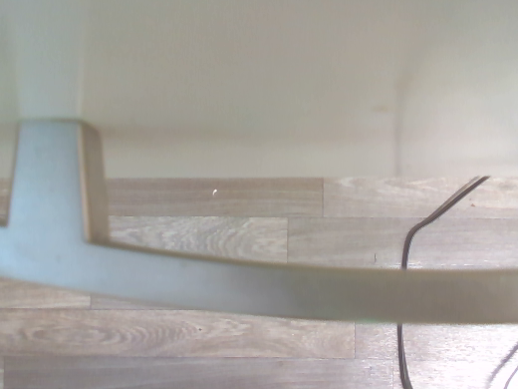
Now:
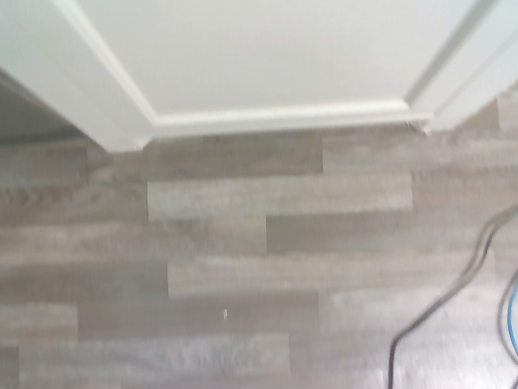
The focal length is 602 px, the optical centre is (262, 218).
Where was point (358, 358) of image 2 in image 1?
[366, 252]
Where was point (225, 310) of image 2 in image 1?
[214, 190]
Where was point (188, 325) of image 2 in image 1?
[171, 204]
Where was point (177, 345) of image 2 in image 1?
[157, 226]
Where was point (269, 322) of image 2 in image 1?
[265, 206]
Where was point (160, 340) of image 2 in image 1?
[138, 219]
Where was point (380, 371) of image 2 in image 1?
[391, 268]
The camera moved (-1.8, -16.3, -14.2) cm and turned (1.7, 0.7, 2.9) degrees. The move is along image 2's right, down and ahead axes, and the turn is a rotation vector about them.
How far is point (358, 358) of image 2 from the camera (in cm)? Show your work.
Match in image 1: (366, 252)
Lens distortion: small
Without the rotation = (366, 252) rotated by (-1.7, -0.7, -2.9) degrees = (361, 265)
Parallax in y = 265 - 358 = -93 px
Pixels from centre = 265 - 218 = 47 px
Depth = (focal length × move down - pixels from centre × move ahead) / parallax = (602 × (-16.3) - 47 × (-14.2)) / (-93) = (-9812.6 - (-667.4)) / (-93) = -9145.2 / (-93) = 98.3 cm
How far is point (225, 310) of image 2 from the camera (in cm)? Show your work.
Match in image 1: (214, 190)
Lens distortion: small
Without the rotation = (214, 190) rotated by (-1.7, -0.7, -2.9) degrees = (206, 211)
Parallax in y = 211 - 310 = -99 px
Pixels from centre = 211 - 218 = -7 px
Depth = (focal length × move down - pixels from centre × move ahead) / parallax = (602 × (-16.3) - (-7) × (-14.2)) / (-99) = (-9812.6 - 99.4) / (-99) = -9912 / (-99) = 100.1 cm
